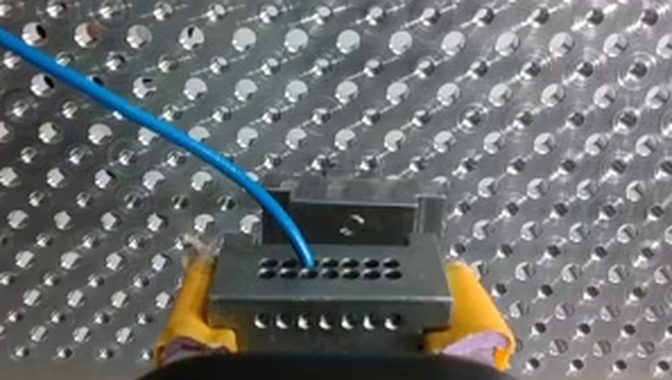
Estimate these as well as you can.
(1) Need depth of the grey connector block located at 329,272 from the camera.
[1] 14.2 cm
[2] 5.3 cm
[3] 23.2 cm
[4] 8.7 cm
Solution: [1] 14.2 cm
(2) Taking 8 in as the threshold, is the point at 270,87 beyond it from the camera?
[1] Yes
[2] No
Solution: [1] Yes
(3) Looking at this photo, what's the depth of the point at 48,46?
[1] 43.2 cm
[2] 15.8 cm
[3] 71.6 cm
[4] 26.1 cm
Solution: [4] 26.1 cm
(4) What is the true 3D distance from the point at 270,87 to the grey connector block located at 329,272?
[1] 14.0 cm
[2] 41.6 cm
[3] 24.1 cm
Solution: [1] 14.0 cm
